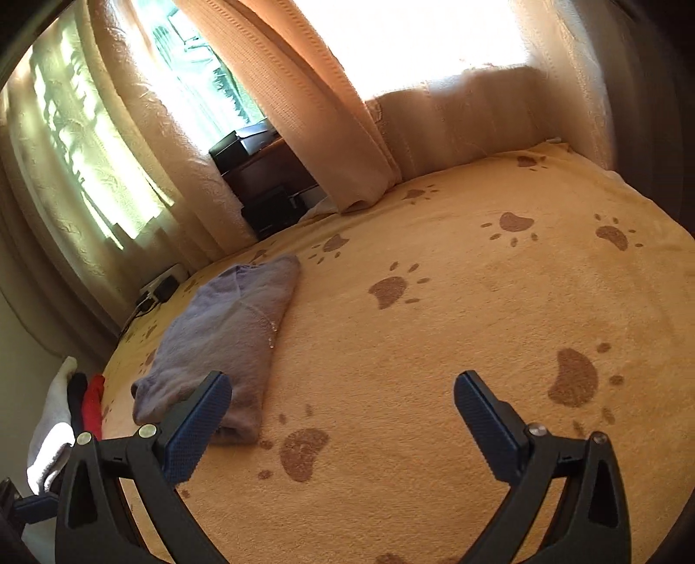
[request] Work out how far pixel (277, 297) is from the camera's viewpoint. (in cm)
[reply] 28.8 centimeters
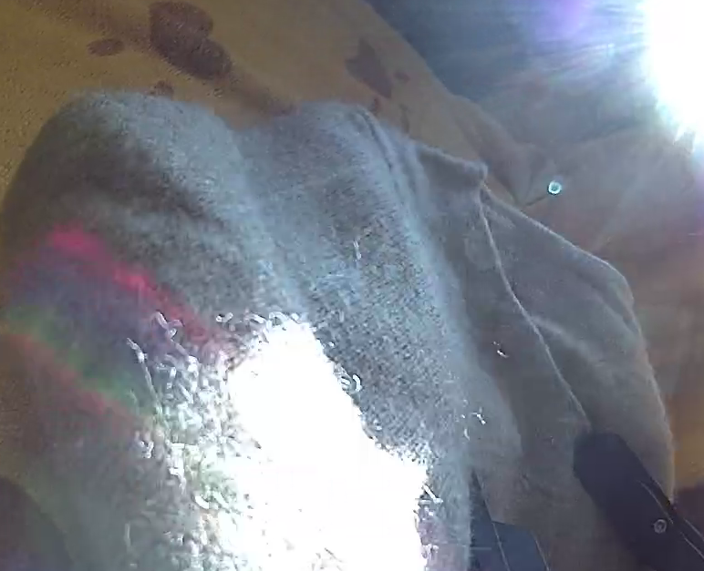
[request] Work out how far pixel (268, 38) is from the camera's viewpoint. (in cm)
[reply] 30.3 centimeters
